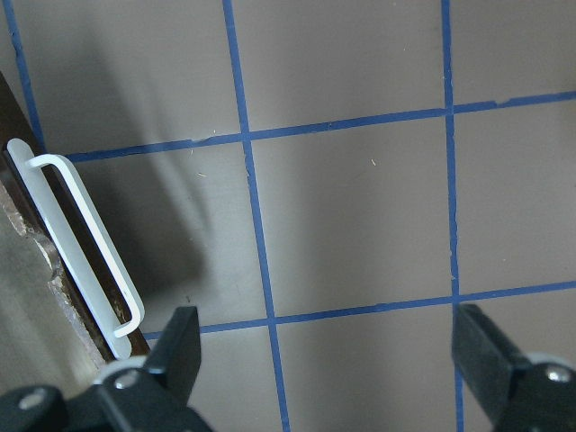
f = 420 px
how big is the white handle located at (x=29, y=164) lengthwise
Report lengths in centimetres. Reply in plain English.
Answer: The true length of the white handle located at (x=29, y=164), not its pixel size, is 16.3 centimetres.
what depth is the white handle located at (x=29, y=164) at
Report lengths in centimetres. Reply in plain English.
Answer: The estimated depth of the white handle located at (x=29, y=164) from the camera is 33.7 centimetres.
